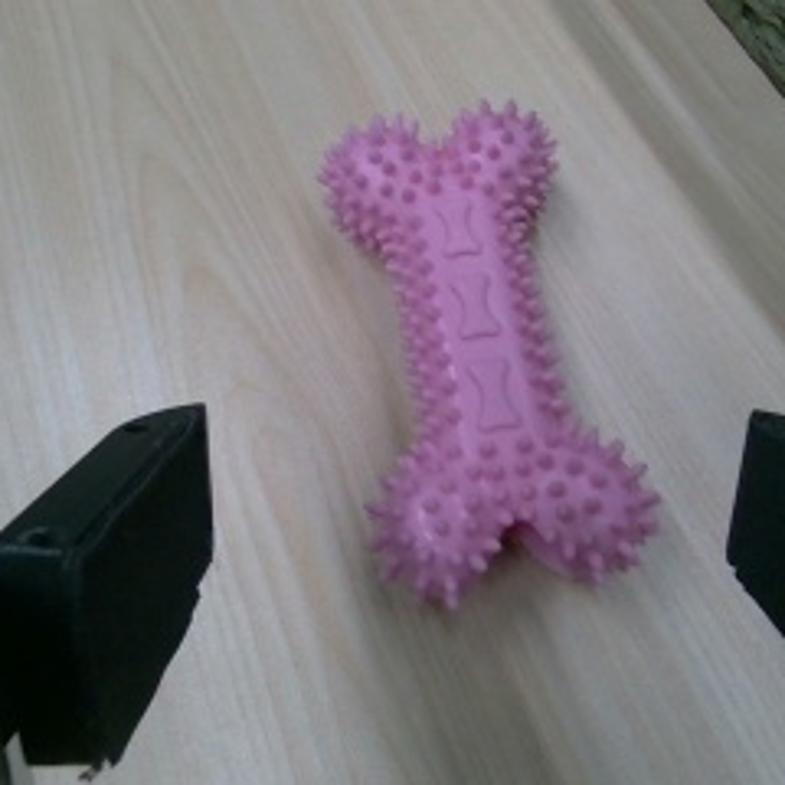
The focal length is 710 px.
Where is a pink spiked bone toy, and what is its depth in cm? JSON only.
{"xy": [505, 472], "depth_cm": 14.2}
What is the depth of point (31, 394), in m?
0.185
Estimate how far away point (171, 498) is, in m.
0.081
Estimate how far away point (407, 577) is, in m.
0.142
